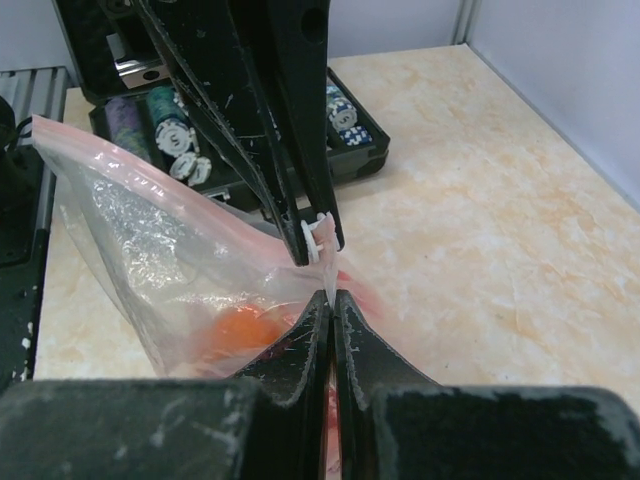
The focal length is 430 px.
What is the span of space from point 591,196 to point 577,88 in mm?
192

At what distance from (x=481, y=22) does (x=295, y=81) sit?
0.844 meters

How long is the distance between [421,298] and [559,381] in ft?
0.494

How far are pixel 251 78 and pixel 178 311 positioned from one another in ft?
0.346

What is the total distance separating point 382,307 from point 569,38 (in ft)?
1.716

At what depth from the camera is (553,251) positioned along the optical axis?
0.493 meters

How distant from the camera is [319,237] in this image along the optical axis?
156 millimetres

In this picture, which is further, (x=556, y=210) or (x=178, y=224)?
(x=556, y=210)

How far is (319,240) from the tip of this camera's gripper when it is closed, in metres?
0.023

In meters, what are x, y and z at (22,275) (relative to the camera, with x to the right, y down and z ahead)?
(-0.305, 0.037, 0.459)

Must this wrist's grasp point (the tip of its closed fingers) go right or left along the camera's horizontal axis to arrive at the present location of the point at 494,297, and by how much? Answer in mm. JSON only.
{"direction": "right", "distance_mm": 182}

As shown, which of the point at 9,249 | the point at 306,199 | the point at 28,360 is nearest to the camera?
the point at 306,199

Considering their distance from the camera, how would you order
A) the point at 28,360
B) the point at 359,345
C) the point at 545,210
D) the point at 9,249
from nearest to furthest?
the point at 359,345 → the point at 28,360 → the point at 9,249 → the point at 545,210

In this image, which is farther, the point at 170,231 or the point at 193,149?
the point at 193,149

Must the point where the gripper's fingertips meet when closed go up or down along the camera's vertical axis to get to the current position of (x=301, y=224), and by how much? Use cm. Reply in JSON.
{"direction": "up", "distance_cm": 2.7}

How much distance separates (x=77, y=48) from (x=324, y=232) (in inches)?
22.69

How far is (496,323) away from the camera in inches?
16.97

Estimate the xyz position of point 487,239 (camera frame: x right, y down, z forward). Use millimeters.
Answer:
(200, -1, 503)

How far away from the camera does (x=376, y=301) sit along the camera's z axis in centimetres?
44.6

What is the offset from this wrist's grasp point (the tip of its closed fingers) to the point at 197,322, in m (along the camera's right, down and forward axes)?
(-0.056, 0.013, 0.035)

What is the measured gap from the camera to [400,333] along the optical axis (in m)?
0.423

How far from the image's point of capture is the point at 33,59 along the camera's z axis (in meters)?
0.699

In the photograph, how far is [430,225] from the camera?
20.31 inches

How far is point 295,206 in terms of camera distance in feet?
0.483

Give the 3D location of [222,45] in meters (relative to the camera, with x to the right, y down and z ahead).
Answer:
(-0.025, -0.050, 0.113)

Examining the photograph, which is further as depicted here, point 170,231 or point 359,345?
point 170,231

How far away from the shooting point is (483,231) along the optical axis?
0.511 m
